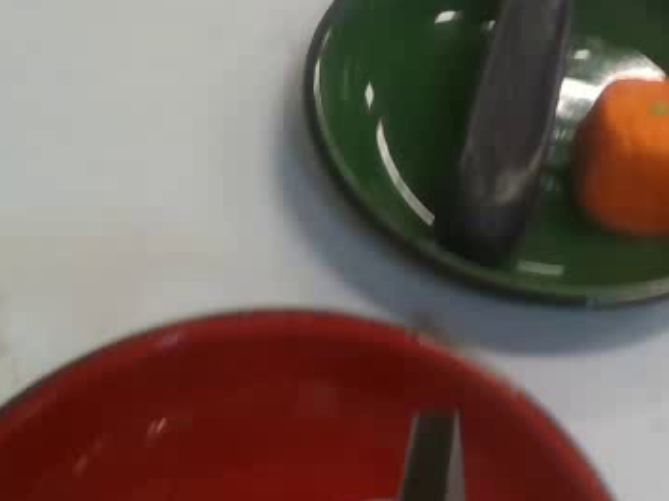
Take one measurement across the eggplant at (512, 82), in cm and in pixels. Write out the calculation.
Actual size ≈ 3.4 cm
Endpoints: (481, 75), (558, 94)
Apparent size = sqrt((558 - 481)^2 + (94 - 75)^2) = 79 px
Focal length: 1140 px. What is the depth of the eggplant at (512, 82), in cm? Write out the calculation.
Distance from the camera = focal length * actual size / apparent size = 1140 * 3.4 / 79 = 49.1 cm
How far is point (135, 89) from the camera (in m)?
0.51
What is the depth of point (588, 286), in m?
0.45
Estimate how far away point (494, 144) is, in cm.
47.1
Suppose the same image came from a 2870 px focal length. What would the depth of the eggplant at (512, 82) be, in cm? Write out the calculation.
Distance from the camera = focal length * actual size / apparent size = 2870 * 3.4 / 79 = 123.5 cm
